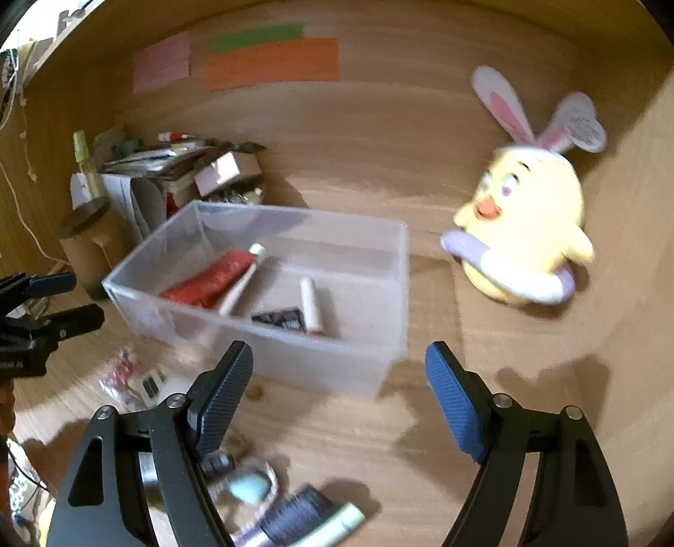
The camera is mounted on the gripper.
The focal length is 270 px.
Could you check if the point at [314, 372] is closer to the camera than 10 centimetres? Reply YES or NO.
NO
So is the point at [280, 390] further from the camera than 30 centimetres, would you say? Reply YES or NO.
NO
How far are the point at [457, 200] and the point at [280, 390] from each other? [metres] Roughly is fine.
about 0.33 metres
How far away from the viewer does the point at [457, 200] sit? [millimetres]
about 354 millimetres
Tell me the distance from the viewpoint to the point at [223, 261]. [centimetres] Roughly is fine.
about 30 centimetres
